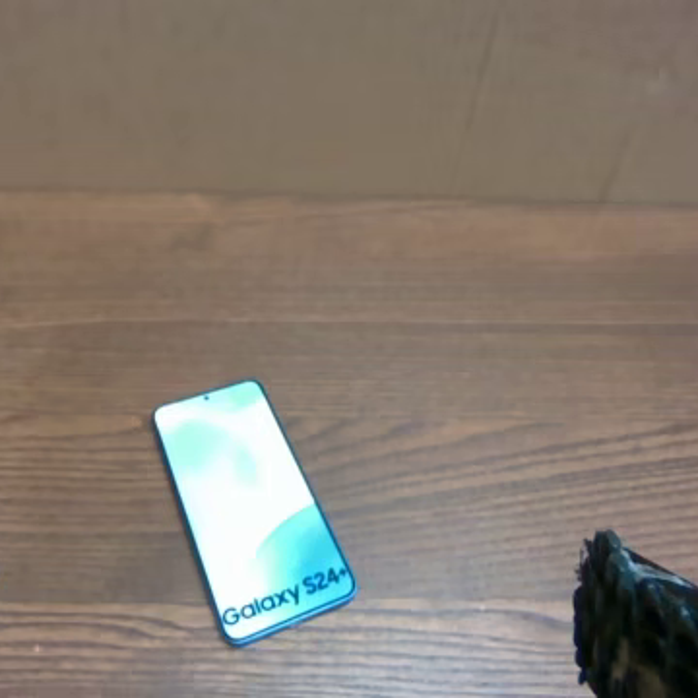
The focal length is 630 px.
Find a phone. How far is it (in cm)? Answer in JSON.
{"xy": [276, 571], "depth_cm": 33.9}
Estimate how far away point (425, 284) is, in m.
0.513
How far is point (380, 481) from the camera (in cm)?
38.9
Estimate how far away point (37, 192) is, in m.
0.581
